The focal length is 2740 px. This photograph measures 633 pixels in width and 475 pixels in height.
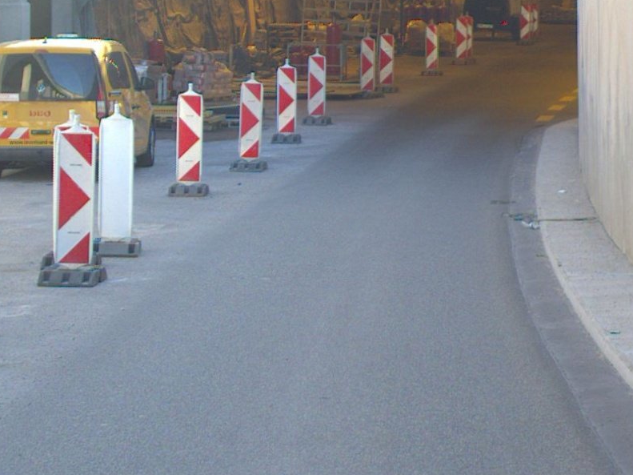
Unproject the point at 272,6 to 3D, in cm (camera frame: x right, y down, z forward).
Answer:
(-104, -543, 6503)

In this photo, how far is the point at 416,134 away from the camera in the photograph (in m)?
43.8

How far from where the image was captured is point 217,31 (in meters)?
58.5

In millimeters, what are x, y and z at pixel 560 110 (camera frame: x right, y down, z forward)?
(4454, -2298, 50035)

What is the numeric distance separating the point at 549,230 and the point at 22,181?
28.0ft

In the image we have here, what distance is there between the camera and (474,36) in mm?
73851

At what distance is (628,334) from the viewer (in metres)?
16.9

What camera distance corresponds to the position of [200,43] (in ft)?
182

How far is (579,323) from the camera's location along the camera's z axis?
18557 mm

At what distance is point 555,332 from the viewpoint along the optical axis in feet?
59.2

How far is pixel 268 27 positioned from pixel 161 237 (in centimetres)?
4054

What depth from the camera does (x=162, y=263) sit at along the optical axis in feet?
74.8

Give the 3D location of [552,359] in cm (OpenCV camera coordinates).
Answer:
(140, 72, 1630)

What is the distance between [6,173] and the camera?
35.4 meters
